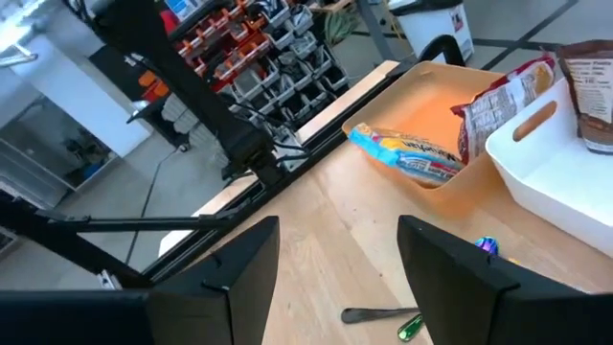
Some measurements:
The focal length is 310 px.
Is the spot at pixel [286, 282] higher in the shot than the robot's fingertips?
no

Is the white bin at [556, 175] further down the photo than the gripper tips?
no

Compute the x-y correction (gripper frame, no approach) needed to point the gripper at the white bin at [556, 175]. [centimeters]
right 25.5 cm, then down 6.1 cm

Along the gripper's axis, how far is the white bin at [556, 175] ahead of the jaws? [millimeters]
210 mm

